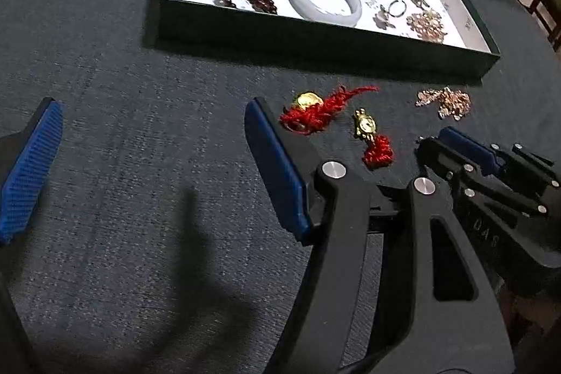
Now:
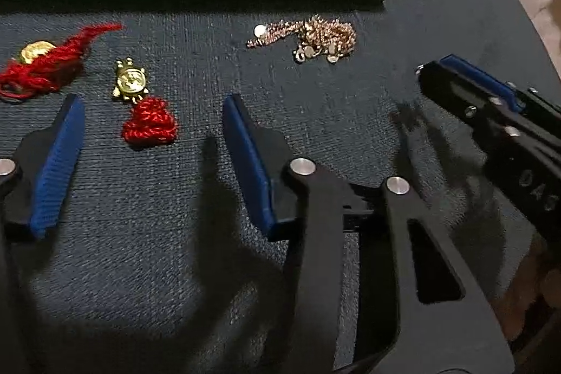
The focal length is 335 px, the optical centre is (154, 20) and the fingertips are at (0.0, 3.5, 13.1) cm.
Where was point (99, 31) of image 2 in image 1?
[360, 90]
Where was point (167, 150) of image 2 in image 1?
[386, 171]
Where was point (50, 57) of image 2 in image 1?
[325, 106]
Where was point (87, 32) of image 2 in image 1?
[353, 90]
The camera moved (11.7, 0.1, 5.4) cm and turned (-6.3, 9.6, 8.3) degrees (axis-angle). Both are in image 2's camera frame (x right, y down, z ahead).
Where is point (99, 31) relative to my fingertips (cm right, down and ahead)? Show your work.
In image 1: (360, 90)
Lens distortion: too large to triangulate
Estimated depth ≈ 13.3 cm
Right of the camera = (x - centre x) · depth / focal length = (99 - 154) · 13.3 / 335 = -2.2 cm
Down from the camera = (y - centre y) · depth / focal length = (31 - 20) · 13.3 / 335 = 0.4 cm
Offset = (right, down, depth) - fingertips = (-2.2, 0.4, 13.3) - (0.0, 3.5, 13.1) = (-2.2, -3.1, 0.2) cm
If I closed now, would that point be between the fingertips? no
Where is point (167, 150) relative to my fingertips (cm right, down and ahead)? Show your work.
In image 1: (386, 171)
Lens distortion: too large to triangulate
Estimated depth ≈ 12.7 cm
Right of the camera ≈ 0.5 cm
Down from the camera ≈ 5.2 cm
Offset = (right, down, depth) - fingertips = (0.5, 5.2, 12.7) - (0.0, 3.5, 13.1) = (0.5, 1.7, -0.4) cm
If I closed now, would that point be between the fingertips? maybe
